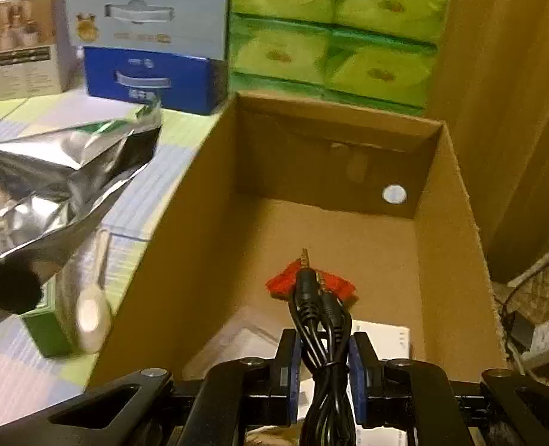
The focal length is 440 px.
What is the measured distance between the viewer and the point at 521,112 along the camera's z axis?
68.1 cm

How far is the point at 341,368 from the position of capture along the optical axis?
0.12 meters

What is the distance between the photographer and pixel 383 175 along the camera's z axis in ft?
1.44

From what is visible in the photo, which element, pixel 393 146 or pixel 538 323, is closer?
pixel 393 146

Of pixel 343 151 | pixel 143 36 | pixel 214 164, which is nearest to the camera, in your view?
pixel 214 164

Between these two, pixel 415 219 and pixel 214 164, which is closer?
pixel 214 164

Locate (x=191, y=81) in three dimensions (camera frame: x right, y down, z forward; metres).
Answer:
(-0.115, -0.191, 0.587)

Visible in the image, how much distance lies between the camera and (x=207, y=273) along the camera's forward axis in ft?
1.31

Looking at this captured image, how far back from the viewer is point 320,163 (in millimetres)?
445

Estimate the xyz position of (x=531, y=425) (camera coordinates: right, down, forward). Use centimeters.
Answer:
(4.2, 3.4, 6.1)

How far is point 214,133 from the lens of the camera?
0.37 metres

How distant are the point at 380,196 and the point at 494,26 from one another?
1.287 ft

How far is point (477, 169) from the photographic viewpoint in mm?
776

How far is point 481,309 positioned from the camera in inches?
9.60

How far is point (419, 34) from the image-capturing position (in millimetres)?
451

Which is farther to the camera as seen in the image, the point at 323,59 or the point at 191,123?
the point at 191,123

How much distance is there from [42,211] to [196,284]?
9.33 inches

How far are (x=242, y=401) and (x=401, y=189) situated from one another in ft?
1.30

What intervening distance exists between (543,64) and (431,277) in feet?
1.64

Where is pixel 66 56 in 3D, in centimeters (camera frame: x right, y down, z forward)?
(-34.0, -26.7, 64.0)

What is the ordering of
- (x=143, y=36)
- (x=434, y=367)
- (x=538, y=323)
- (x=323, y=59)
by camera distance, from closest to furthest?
(x=434, y=367), (x=323, y=59), (x=143, y=36), (x=538, y=323)

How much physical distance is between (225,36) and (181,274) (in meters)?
0.34

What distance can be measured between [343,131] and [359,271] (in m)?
0.13
